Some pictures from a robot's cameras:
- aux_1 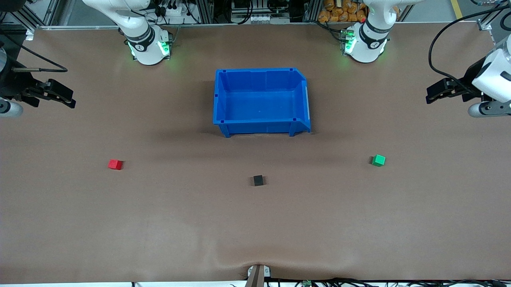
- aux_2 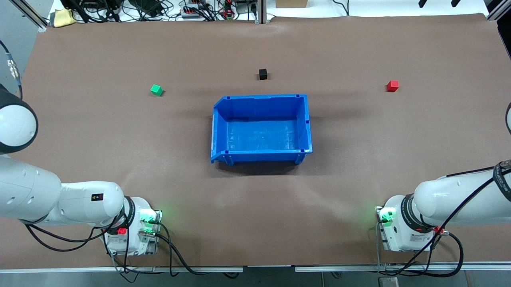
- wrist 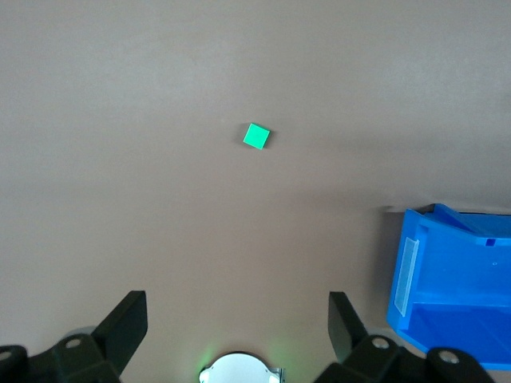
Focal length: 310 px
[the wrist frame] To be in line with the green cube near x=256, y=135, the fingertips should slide 0.8 centimeters right.
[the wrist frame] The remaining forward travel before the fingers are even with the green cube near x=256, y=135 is 40.0 centimeters.
